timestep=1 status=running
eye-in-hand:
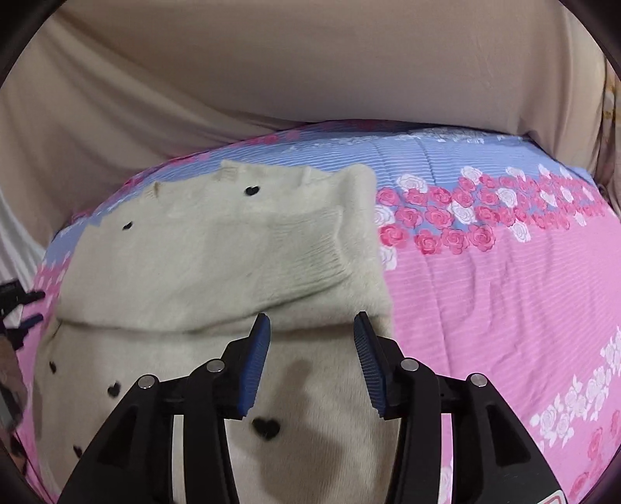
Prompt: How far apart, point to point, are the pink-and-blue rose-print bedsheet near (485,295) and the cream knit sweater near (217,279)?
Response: I get 24.9cm.

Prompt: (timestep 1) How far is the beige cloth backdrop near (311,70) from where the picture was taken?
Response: It's roughly 27.8cm from the lens.

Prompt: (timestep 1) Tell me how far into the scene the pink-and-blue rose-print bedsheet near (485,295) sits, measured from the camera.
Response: The depth is 17.6cm.

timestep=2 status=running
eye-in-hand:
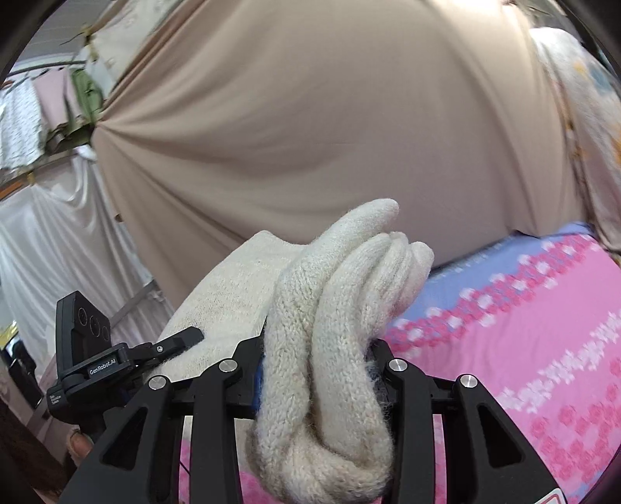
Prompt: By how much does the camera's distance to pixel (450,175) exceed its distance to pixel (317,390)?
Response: Close to 40.2cm.

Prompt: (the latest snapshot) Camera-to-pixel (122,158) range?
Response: I'd estimate 66.2cm.

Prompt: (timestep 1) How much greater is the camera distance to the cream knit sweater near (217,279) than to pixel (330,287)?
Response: by 3.2cm

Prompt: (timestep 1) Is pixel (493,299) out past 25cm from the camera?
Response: no

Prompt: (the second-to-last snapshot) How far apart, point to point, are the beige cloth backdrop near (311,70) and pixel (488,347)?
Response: My estimate is 40.5cm.

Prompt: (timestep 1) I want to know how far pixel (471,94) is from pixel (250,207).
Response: Estimated: 39.9cm.

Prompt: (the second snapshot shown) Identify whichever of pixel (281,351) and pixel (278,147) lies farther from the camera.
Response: I think pixel (278,147).

